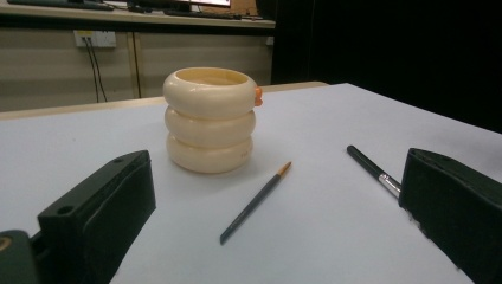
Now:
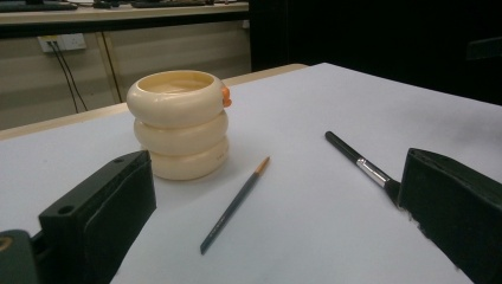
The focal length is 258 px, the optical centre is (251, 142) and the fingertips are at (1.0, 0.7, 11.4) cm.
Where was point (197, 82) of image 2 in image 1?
[229, 81]
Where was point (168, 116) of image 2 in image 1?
[203, 106]
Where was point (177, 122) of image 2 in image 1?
[209, 113]
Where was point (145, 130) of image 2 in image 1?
[175, 119]
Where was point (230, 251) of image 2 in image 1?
[249, 245]
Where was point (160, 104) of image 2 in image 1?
[196, 94]
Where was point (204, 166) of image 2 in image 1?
[227, 161]
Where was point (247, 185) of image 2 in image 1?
[269, 185]
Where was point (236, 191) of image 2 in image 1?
[257, 189]
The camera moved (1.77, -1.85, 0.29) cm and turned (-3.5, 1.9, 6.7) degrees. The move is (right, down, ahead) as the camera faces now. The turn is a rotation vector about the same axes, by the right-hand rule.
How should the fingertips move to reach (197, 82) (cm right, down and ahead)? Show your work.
Same point in image 1: (229, 81)
Lens distortion: small
With the camera's turn undone = (229, 81) rotated by (3.5, -1.9, -6.7) degrees = (212, 67)
Parallax in x = 212 - 197 = 15 px
Pixels from centre = 212 - 251 = -39 px
Depth = (focal length × move right - pixels from centre × move ahead) / parallax = (258 × 1.77 - (-39) × 0.29) / 15 = (456.66 - (-11.31)) / 15 = 467.97 / 15 = 31.2 cm
Right of the camera = (x - centre x) × depth / focal length = (197 - 251) × 31.2 / 258 = -6.5 cm
Down from the camera = (y - centre y) × depth / focal length = (82 - 142) × 31.2 / 258 = -7.3 cm
Offset = (right, down, depth) - fingertips = (-6.5, -7.3, 31.2) - (1.0, 0.7, 11.4) = (-7.5, -8.0, 19.8) cm
If I closed now, would that point be between the fingertips? no
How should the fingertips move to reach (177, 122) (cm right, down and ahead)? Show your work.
Same point in image 1: (209, 113)
Lens distortion: small
With the camera's turn undone = (209, 113) rotated by (3.5, -1.9, -6.7) degrees = (196, 102)
Parallax in y = 102 - 122 = -20 px
Pixels from centre = 102 - 142 = -40 px
Depth = (focal length × move down - pixels from centre × move ahead) / parallax = (258 × (-1.85) - (-40) × 0.29) / (-20) = (-477.3 - (-11.6)) / (-20) = -465.7 / (-20) = 23.3 cm
Right of the camera = (x - centre x) × depth / focal length = (177 - 251) × 23.3 / 258 = -6.7 cm
Down from the camera = (y - centre y) × depth / focal length = (122 - 142) × 23.3 / 258 = -1.8 cm
Offset = (right, down, depth) - fingertips = (-6.7, -1.8, 23.3) - (1.0, 0.7, 11.4) = (-7.7, -2.5, 11.9) cm
If I closed now, would that point be between the fingertips? no
